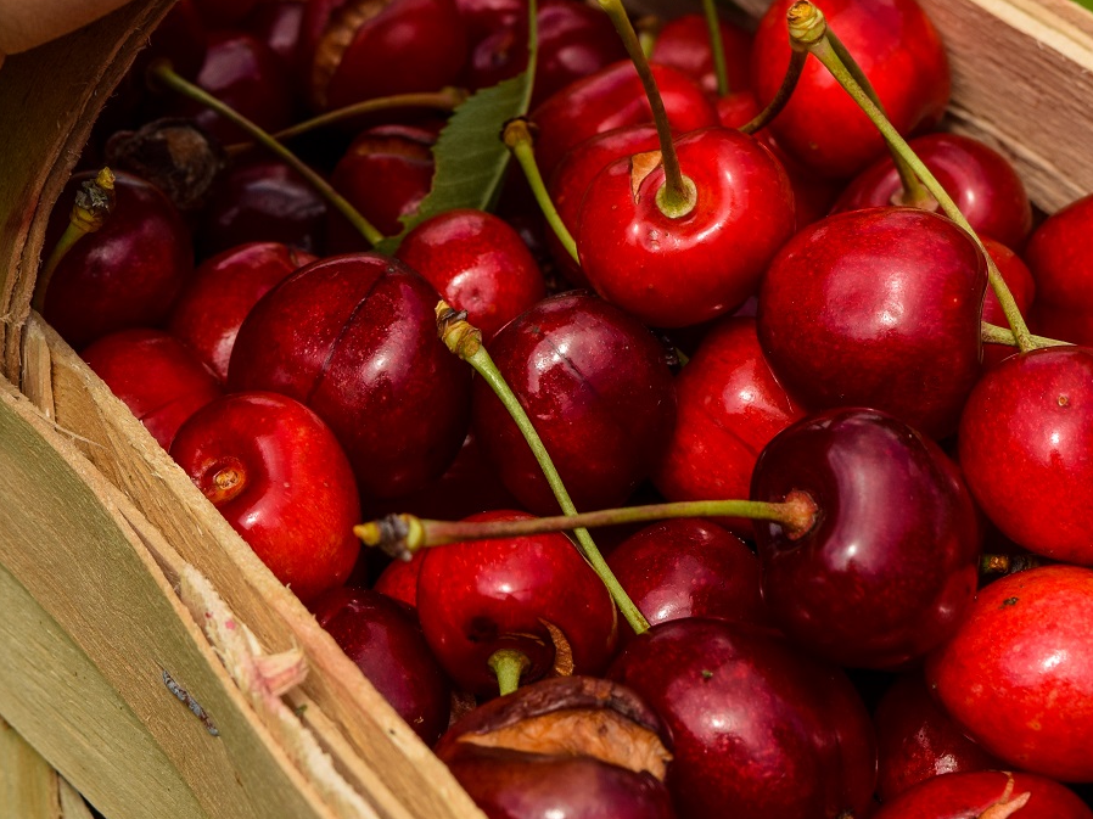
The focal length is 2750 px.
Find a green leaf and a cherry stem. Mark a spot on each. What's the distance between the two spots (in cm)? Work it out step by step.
Green leaf: at (472, 146), depth ≈ 30.5 cm
Cherry stem: at (538, 526), depth ≈ 24.4 cm
Difference in the image plane ≈ 3.6 cm
Depth difference = 30.5 - 24.4 = 6.1 cm
Straight-line distance = √(difference in the image plane² + depth difference²) = √(3.6² + 6.1²) = 7.1 cm
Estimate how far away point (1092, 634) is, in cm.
25.0
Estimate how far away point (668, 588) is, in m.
0.266
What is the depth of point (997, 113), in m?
0.313
